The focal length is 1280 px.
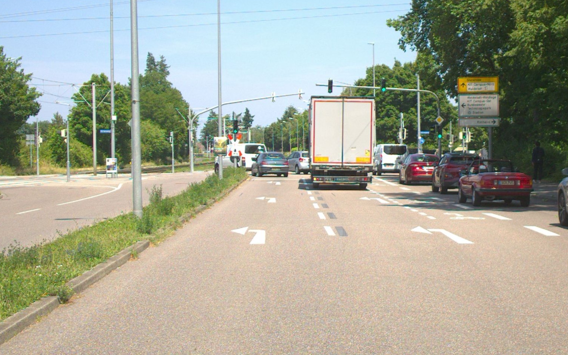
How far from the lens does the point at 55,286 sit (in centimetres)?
1281

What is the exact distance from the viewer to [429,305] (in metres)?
12.6

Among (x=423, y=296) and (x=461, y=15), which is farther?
(x=461, y=15)

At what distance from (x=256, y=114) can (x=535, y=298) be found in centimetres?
5999

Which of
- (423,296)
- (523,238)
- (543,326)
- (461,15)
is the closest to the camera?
(543,326)

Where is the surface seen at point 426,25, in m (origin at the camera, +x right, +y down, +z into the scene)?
(7.58, -8.03, 68.10)

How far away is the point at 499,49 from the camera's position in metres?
68.8

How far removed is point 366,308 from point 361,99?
3909 cm

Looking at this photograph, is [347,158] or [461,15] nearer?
[347,158]

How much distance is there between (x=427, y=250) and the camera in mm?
19637

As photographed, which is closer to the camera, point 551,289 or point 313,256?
point 551,289

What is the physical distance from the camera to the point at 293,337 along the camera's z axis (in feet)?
34.4

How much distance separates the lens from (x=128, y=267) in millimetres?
16664

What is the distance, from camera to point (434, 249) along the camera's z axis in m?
19.8

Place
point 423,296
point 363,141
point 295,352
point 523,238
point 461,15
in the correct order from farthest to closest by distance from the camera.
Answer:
point 461,15, point 363,141, point 523,238, point 423,296, point 295,352

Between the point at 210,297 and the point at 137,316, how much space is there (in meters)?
1.60

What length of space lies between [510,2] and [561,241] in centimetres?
3511

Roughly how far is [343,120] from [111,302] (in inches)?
1512

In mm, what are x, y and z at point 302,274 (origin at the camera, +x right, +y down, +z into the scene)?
(226, 1190, 15781)

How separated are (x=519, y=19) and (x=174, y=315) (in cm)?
5172

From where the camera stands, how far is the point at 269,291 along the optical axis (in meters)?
13.9

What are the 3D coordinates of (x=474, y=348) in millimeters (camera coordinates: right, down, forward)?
(1461, 1299, 9817)

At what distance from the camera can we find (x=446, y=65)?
73.6m
